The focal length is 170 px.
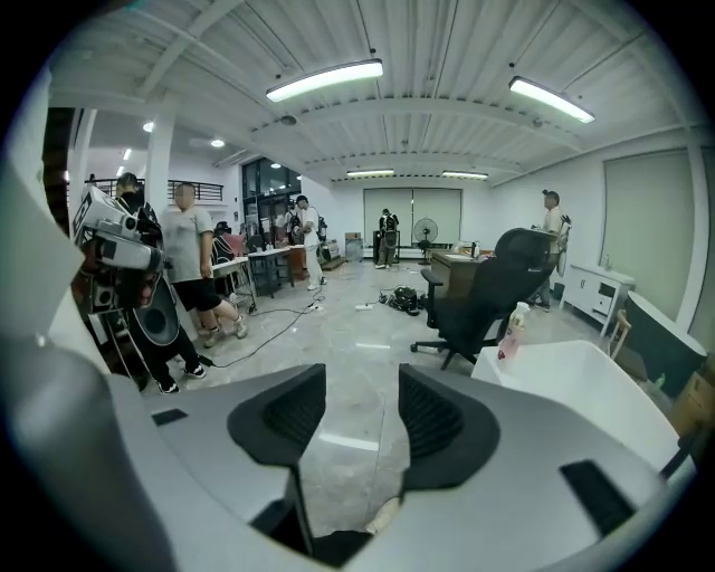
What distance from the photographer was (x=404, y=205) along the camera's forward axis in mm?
5250

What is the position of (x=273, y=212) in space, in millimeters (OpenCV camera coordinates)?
(-3754, -3121, 6454)

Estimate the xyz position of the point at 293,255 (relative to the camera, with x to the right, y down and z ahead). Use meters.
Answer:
(-1.480, -0.665, 3.529)

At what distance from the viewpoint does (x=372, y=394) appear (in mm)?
1010

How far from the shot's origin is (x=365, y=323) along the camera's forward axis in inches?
74.79

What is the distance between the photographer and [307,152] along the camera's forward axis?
3.06 metres

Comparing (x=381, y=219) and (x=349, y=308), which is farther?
(x=381, y=219)

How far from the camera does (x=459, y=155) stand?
3.02m

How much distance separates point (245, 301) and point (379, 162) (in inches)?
160.72

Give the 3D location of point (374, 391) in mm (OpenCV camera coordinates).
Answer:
(95, 720, 1039)

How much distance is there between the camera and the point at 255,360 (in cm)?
128.5

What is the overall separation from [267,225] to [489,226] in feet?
28.23

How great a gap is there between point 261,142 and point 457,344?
3.97m

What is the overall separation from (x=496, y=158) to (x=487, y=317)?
4478 mm

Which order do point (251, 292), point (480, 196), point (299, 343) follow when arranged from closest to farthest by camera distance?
point (299, 343) → point (251, 292) → point (480, 196)

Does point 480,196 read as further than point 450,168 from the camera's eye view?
Yes

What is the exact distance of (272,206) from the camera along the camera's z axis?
6.36m

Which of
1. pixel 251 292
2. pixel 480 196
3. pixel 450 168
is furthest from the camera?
pixel 480 196

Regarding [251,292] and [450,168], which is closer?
[251,292]

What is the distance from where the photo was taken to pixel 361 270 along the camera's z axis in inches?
170.11

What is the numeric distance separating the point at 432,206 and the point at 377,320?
16.129 feet

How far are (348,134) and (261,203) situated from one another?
5.75 metres

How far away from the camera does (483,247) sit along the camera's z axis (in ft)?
16.44
